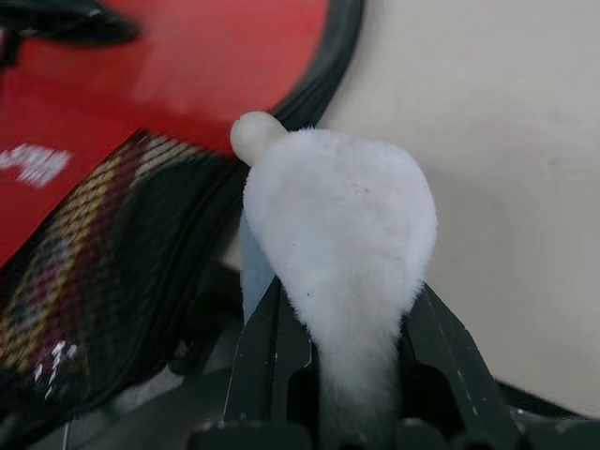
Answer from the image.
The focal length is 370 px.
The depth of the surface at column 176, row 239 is 144 mm.
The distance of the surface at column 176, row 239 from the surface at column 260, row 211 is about 74 mm.
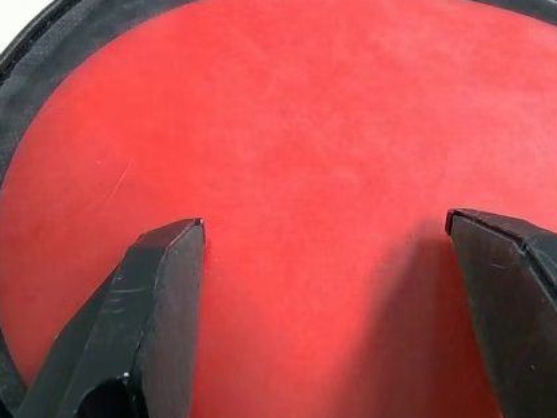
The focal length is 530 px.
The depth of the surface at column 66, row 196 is 113 mm.
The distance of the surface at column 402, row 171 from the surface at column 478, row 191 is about 18 mm.
